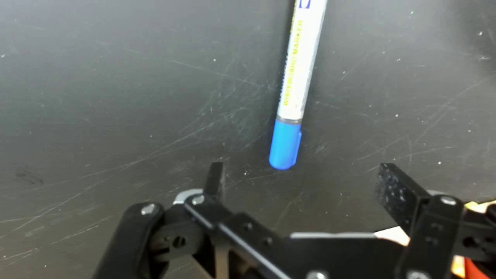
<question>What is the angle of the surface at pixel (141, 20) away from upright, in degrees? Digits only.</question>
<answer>90</answer>
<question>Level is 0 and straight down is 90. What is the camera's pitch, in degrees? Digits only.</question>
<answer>69</answer>
